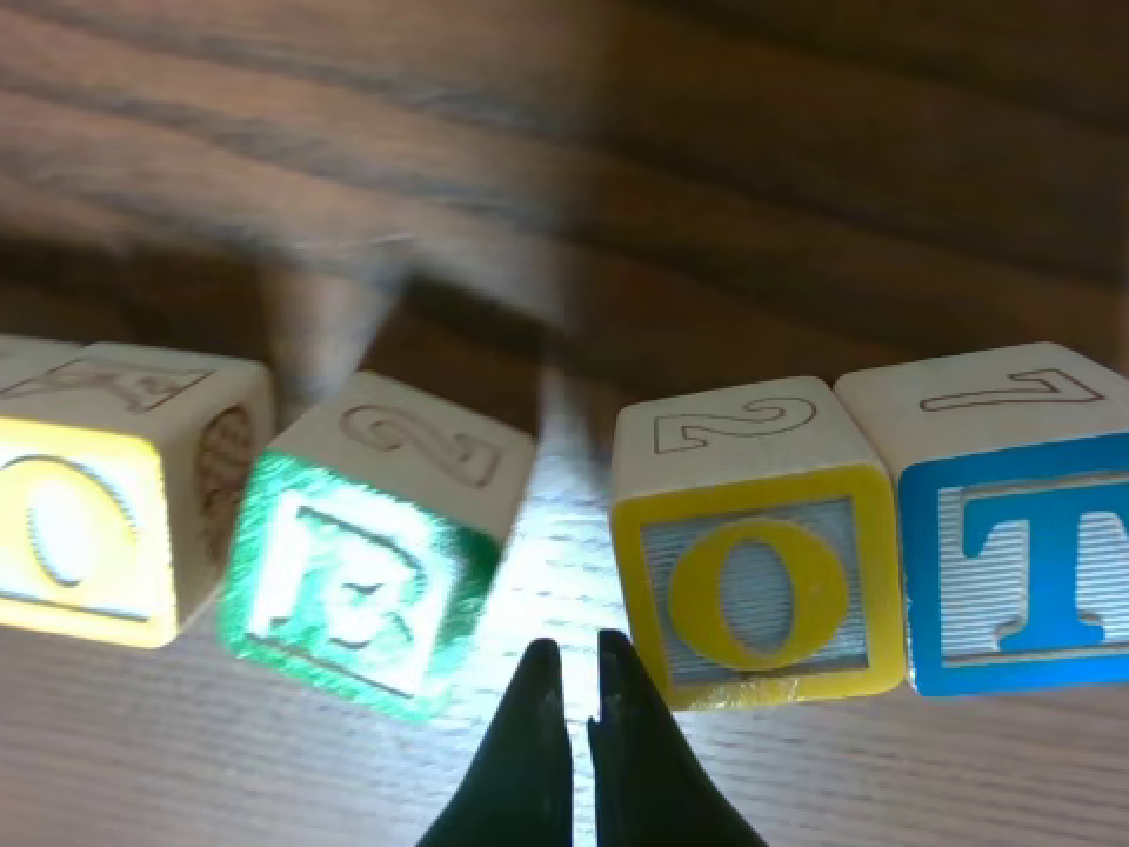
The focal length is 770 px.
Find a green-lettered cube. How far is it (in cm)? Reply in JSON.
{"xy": [384, 495], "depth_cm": 8.6}
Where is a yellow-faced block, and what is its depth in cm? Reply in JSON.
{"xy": [756, 542], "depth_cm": 8.1}
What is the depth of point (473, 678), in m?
0.131
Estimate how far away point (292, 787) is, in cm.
14.5
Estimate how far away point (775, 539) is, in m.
0.080
